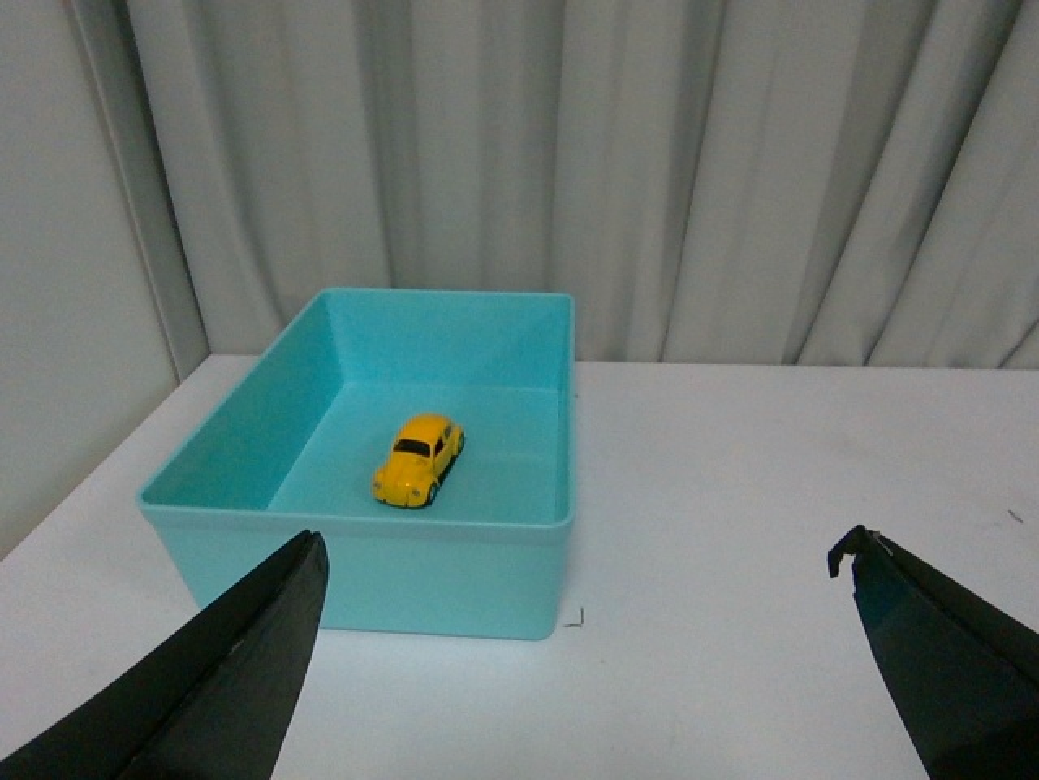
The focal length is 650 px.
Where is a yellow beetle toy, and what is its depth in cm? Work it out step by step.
Position in the image: (419, 460)
Edges: (393, 505), (441, 417)
Size in pixels = sqrt((441 - 393)**2 + (505 - 417)**2) = 100 px
Real size ~ 8.0 cm
Distance = focal length * real size / size in pixels = 650 * 8.0 / 100 = 52.0 cm
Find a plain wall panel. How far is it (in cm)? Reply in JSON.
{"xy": [65, 277], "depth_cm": 50.4}
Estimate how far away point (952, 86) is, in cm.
52.1
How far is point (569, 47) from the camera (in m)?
0.51
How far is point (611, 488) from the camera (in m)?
0.52
